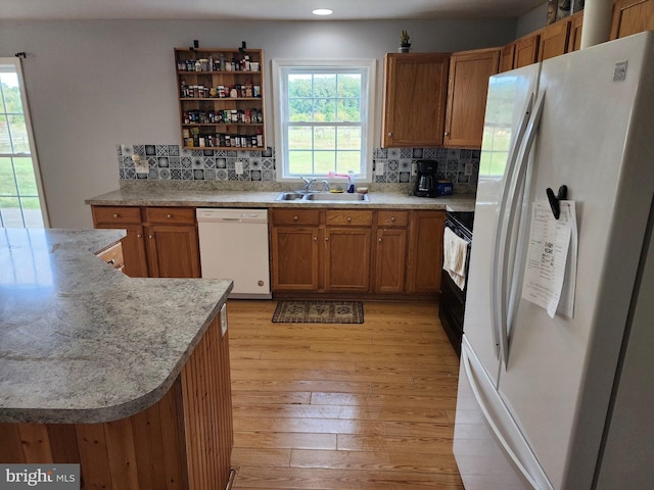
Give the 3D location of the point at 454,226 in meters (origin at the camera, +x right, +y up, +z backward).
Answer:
(0.90, 0.13, -2.96)

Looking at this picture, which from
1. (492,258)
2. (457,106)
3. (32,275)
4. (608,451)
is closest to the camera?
(608,451)

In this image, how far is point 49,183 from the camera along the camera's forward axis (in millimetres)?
4086

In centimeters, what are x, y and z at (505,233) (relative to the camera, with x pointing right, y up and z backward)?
(55, 4, -129)

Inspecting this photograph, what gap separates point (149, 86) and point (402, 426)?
3531 mm

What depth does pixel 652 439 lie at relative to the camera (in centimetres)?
100

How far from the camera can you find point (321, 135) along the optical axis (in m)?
3.99

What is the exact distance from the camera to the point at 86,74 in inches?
150

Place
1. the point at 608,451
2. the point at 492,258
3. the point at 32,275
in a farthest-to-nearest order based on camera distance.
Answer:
the point at 32,275
the point at 492,258
the point at 608,451

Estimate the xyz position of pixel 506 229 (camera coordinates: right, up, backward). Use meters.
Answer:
(0.55, 0.05, -1.28)

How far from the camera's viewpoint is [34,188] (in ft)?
13.6

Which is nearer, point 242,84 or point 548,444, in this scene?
point 548,444

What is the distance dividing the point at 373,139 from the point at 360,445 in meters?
2.69

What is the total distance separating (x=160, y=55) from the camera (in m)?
3.73

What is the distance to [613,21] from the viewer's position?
5.98 ft

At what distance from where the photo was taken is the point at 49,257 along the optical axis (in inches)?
78.8

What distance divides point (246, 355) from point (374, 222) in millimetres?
1485

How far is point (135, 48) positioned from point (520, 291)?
12.7 ft

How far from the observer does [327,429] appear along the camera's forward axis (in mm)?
2168

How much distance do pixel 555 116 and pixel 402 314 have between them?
2573 mm

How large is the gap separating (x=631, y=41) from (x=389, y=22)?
3.17m

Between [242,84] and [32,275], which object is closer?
[32,275]

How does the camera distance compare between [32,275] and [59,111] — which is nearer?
[32,275]
